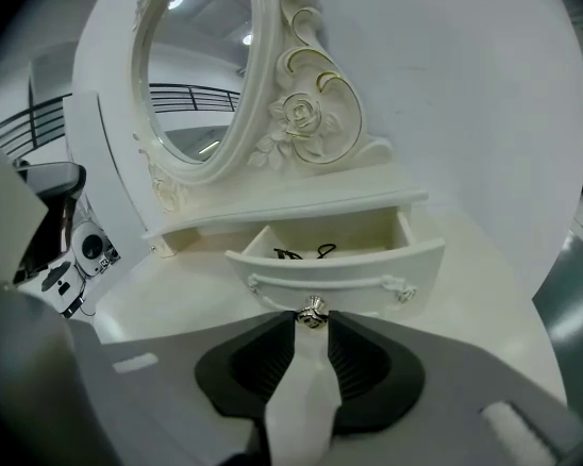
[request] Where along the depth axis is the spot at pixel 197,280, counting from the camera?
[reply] 0.276 meters
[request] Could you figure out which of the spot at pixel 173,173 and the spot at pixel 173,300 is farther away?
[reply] The spot at pixel 173,173
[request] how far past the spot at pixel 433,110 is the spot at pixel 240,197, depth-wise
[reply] 0.203 meters
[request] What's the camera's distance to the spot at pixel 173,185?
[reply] 0.428 meters
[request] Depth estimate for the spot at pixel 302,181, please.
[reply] 0.267 meters
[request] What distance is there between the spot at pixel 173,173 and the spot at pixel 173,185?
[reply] 0.057 meters
